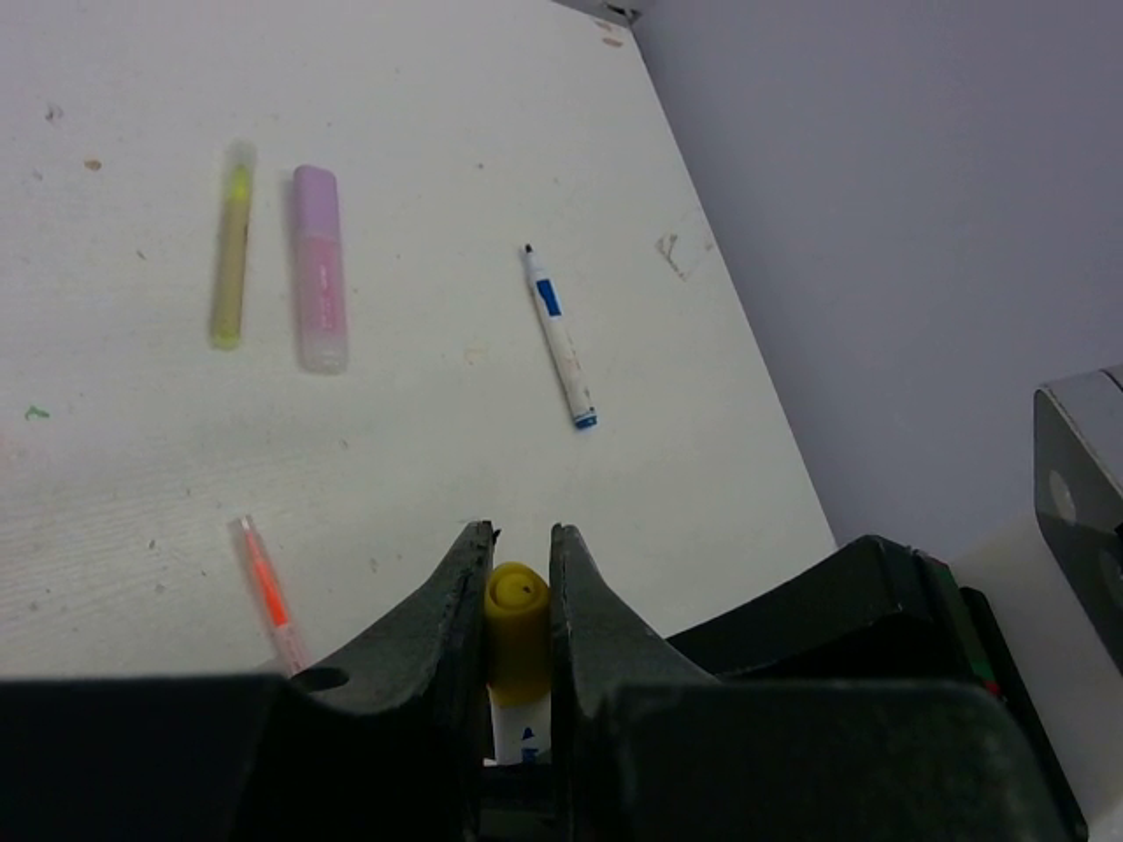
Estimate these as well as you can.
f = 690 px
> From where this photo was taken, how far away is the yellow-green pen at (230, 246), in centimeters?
Approximately 34.4 cm
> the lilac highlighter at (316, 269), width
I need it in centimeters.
Approximately 2.6 cm
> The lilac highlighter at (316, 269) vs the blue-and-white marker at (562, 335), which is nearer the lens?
The lilac highlighter
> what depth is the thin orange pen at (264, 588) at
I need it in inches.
Approximately 12.1 in
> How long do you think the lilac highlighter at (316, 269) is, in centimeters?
Approximately 12.0 cm
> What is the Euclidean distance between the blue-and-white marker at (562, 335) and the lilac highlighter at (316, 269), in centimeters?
Approximately 17.5 cm
